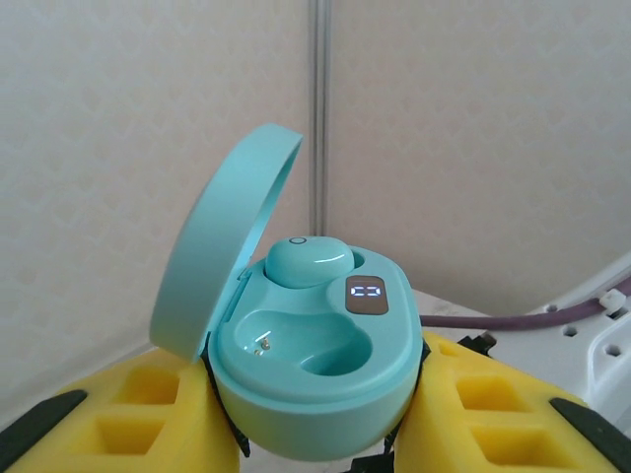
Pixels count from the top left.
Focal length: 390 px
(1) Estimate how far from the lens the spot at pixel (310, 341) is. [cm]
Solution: about 7.6 centimetres
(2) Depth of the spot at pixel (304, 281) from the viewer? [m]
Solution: about 0.088 metres
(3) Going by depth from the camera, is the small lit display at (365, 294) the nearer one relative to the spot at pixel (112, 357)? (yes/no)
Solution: yes
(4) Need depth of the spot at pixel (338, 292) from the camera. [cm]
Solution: about 8.4 centimetres
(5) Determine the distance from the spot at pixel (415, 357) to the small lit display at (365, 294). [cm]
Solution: about 2.0 centimetres
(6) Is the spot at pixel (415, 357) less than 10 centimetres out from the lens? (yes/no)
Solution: yes
